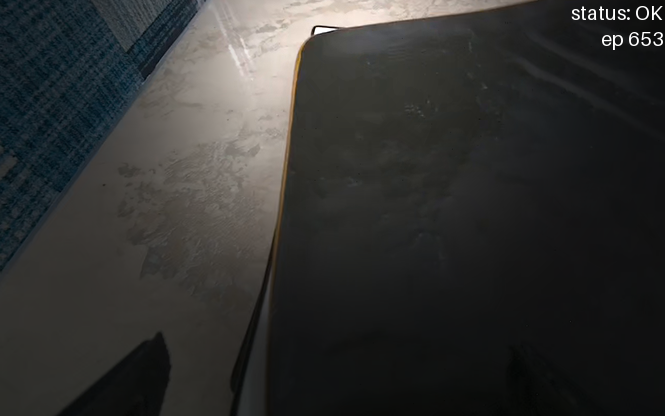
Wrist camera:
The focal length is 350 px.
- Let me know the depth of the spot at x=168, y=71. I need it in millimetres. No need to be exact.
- 290 mm
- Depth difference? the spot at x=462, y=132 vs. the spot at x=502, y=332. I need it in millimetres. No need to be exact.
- 41 mm
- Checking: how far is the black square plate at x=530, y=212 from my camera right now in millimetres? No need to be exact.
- 128 mm
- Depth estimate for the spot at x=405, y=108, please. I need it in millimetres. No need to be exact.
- 164 mm
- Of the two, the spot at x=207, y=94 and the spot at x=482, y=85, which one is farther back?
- the spot at x=207, y=94
